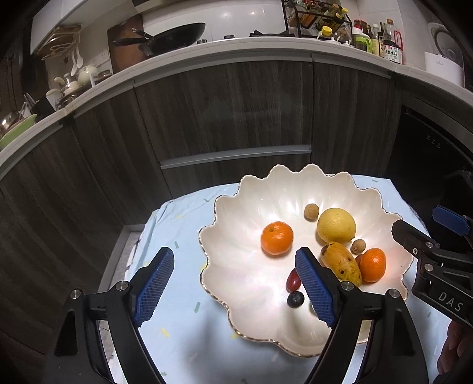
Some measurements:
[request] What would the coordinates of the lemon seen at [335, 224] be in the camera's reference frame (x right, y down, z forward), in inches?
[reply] (5.3, 1.2, 8.4)
